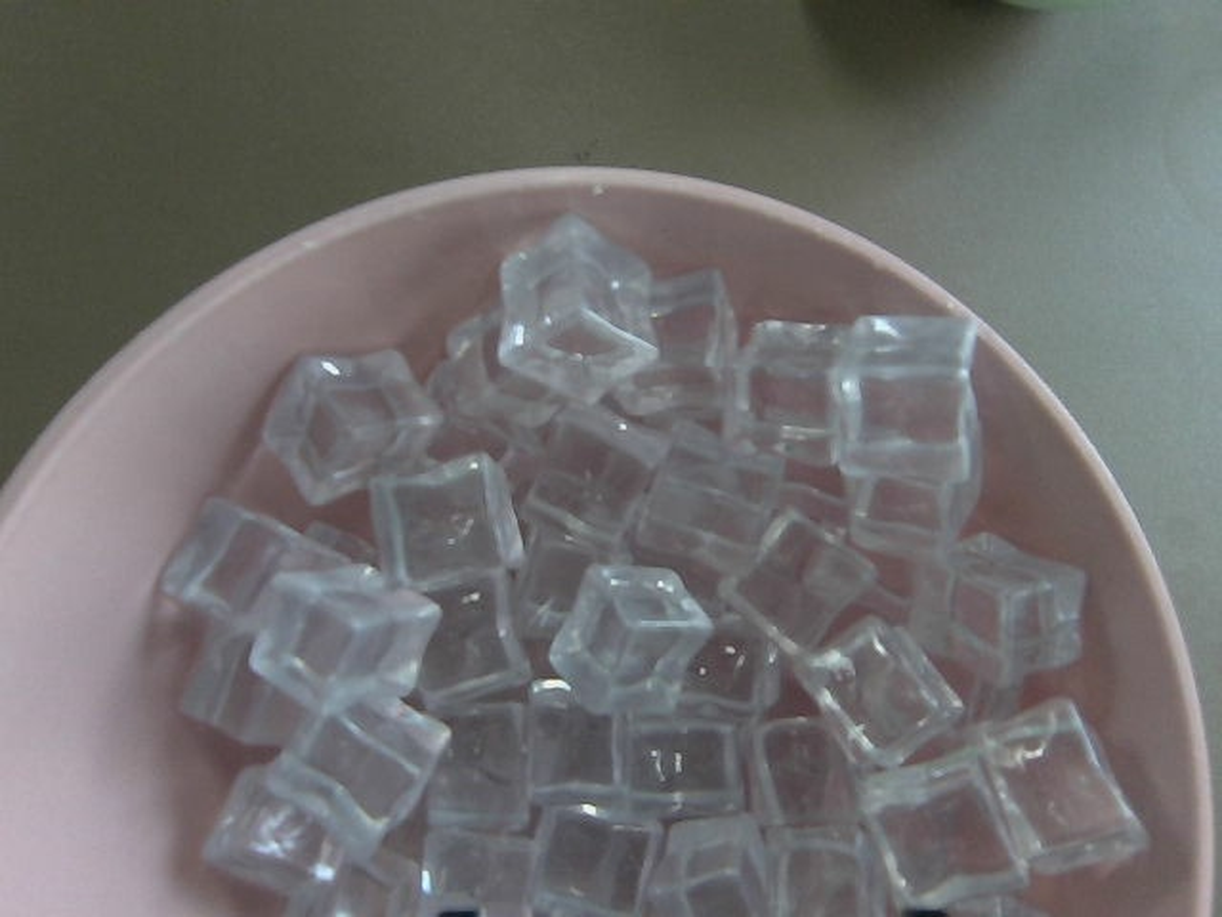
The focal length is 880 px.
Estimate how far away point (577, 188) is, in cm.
14.9
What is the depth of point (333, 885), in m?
0.17
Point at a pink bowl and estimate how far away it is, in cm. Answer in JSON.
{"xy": [117, 784], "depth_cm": 16.0}
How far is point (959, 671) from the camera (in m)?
0.18
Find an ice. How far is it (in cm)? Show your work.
Position in the image: (350, 415)
Opposite edges: (283, 459), (410, 371)
Size in the image = √((410 − 283)² + (459 − 371)²) = 155 px
Actual size ≈ 2.9 cm
Distance = focal length × actual size ÷ size in the image = 880 × 2.9 ÷ 155 = 16.5 cm
